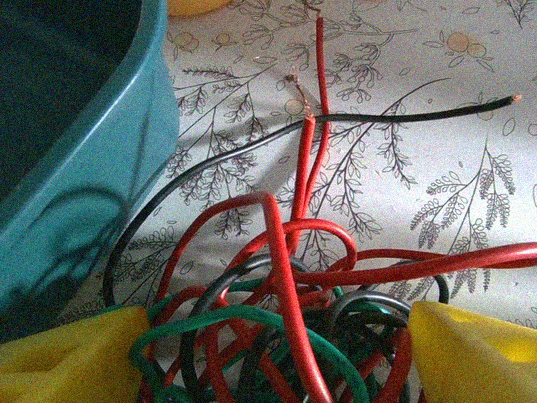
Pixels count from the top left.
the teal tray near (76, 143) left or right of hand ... left
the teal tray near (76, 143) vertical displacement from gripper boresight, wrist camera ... up 5 cm
